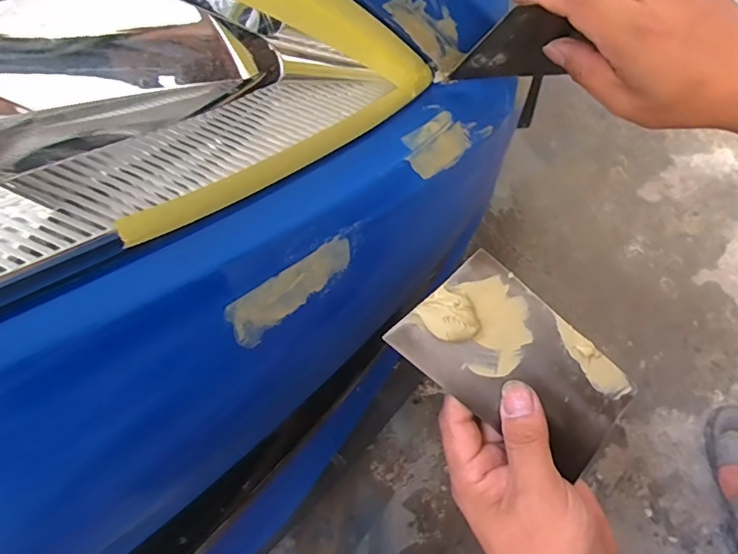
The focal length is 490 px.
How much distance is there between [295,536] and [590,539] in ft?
1.650

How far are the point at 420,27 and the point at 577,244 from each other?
0.651 meters

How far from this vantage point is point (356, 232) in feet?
0.843

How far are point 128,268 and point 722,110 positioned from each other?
0.960 ft

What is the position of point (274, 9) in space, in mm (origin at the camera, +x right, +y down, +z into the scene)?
(-37, -105, 199)

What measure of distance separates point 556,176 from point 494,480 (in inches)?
30.65

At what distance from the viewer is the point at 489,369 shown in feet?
0.880

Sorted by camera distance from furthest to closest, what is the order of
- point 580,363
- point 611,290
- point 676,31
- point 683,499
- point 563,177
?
1. point 563,177
2. point 611,290
3. point 683,499
4. point 580,363
5. point 676,31

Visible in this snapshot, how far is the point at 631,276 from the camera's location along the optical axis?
789 millimetres

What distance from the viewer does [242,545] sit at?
0.473 m

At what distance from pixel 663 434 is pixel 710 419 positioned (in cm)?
6.7

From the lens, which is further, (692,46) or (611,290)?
(611,290)

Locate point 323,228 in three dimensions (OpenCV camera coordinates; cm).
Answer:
(-2.1, -2.4, 24.4)

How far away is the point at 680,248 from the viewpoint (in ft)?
2.680

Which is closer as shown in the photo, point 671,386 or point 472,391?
point 472,391

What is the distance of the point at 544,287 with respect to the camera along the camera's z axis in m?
0.798

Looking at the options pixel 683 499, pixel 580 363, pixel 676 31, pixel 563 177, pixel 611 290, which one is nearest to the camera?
pixel 676 31

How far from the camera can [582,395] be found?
0.277 meters

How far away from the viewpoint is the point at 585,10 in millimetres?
240

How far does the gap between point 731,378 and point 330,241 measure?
0.743 m

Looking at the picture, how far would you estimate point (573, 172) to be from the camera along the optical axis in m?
0.912

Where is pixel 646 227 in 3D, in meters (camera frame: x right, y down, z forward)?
(0.497, -0.088, 0.845)

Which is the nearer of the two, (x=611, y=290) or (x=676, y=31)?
(x=676, y=31)
